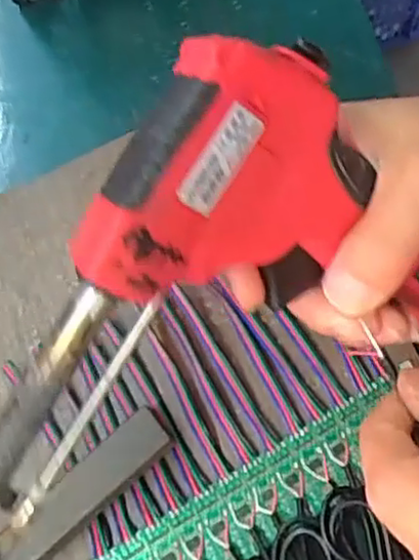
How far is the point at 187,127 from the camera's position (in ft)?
0.620

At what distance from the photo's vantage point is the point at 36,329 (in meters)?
0.343

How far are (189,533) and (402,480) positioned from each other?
0.140 m

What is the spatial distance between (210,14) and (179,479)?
0.277m

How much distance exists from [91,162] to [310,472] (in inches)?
7.48

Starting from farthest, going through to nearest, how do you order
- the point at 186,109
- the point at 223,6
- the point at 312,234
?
the point at 223,6 > the point at 312,234 > the point at 186,109

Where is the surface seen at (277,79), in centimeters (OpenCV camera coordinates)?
(2.0, -6.0, 19.8)

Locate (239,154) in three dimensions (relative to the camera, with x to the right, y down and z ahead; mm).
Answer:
(9, -37, 199)

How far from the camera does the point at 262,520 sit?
0.302m

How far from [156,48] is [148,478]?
0.252m

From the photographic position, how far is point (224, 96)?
0.190 meters

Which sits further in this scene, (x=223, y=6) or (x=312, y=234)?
(x=223, y=6)

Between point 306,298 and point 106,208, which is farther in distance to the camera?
point 306,298

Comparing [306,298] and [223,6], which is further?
[223,6]

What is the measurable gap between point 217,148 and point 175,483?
0.566ft

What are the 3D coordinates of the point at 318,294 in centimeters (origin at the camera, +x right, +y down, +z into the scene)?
(3.8, 0.5, 23.5)

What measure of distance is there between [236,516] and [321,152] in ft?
0.553

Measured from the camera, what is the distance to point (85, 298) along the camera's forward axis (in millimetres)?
205

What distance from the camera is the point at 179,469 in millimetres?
313

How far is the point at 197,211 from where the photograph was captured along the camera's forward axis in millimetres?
199

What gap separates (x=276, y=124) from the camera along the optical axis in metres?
0.201

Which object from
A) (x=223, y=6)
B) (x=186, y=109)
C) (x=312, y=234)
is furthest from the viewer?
(x=223, y=6)

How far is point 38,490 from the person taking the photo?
225mm
